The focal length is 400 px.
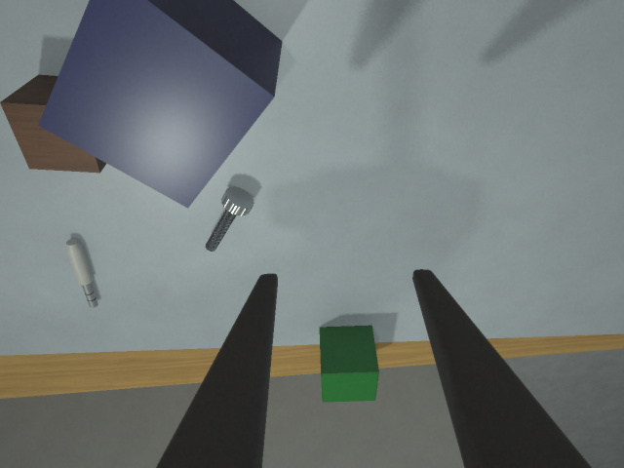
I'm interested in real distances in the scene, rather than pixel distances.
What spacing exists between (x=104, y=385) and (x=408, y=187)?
1.205ft

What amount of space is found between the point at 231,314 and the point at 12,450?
65.2 centimetres

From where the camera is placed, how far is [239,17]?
0.177m

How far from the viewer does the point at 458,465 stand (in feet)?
1.945

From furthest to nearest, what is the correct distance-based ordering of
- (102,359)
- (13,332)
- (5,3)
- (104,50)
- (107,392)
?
(107,392)
(102,359)
(13,332)
(5,3)
(104,50)

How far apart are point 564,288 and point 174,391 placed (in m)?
0.667

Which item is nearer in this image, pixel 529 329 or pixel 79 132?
pixel 79 132

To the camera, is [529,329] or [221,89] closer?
[221,89]

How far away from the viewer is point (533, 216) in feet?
0.900

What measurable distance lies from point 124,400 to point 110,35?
30.18 inches

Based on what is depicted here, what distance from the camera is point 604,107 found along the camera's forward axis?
224mm

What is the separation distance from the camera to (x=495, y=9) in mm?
191

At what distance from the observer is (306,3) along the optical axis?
188 mm

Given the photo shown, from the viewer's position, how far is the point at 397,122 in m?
0.228

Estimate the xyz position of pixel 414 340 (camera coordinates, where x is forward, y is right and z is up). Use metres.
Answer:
(0.369, 0.094, -0.098)

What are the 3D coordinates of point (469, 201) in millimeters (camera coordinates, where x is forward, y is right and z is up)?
(265, 103, 21)

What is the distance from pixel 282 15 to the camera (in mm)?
191
